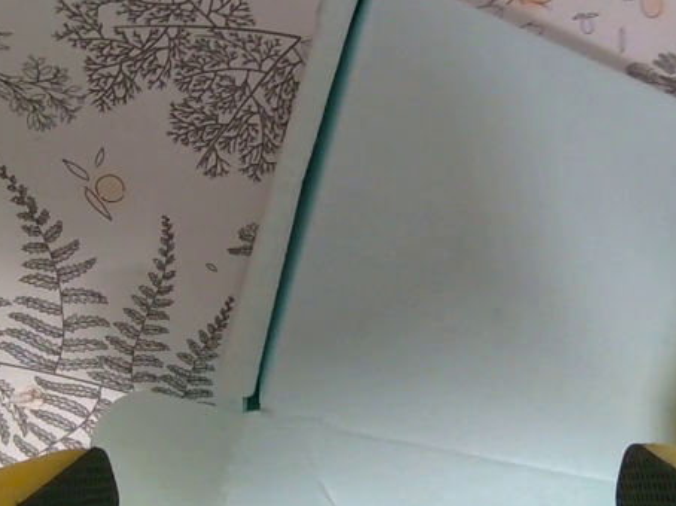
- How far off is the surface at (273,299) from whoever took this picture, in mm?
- Approx. 139 mm.
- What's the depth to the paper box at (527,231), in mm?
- Approx. 144 mm.
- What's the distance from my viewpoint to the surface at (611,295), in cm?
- Approx. 15.0 cm.
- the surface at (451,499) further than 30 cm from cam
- No.
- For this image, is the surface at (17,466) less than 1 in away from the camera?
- No.
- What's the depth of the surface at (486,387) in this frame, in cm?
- Approx. 14.6 cm.
